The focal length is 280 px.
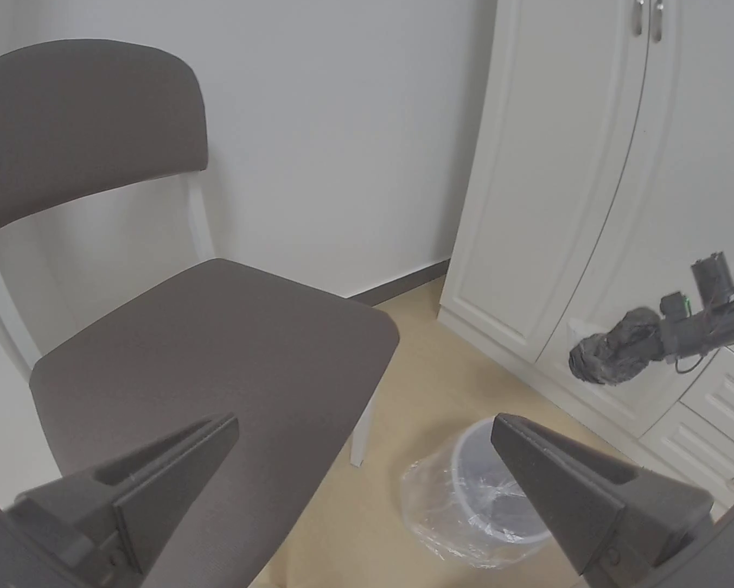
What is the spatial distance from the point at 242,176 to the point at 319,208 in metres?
0.233

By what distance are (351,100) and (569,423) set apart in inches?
44.51

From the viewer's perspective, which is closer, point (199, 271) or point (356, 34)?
point (199, 271)

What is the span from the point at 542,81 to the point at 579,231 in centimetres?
38.4

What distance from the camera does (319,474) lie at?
0.682 ft

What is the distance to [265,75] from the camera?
475 millimetres

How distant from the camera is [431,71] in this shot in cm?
71.8

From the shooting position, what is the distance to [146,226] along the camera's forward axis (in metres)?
0.478

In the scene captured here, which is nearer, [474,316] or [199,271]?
[199,271]

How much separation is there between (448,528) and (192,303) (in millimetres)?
513

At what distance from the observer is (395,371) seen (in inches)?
34.02

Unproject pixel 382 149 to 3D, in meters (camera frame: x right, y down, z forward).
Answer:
(0.047, -0.429, 0.771)

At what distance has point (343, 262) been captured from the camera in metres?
0.908

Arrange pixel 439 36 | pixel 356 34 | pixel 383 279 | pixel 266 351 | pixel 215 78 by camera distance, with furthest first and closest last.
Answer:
1. pixel 383 279
2. pixel 439 36
3. pixel 356 34
4. pixel 215 78
5. pixel 266 351

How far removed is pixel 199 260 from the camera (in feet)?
1.594

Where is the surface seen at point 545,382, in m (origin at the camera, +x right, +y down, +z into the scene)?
(0.565, 0.285, 0.781)

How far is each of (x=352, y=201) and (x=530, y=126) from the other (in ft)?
1.759

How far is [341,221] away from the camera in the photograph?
0.819 meters

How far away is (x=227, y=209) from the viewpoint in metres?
0.585

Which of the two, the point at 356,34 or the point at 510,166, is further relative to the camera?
the point at 510,166

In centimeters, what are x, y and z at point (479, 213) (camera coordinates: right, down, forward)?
(34.3, -24.0, 79.3)

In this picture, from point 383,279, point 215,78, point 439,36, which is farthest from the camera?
point 383,279

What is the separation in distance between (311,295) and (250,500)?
276 mm
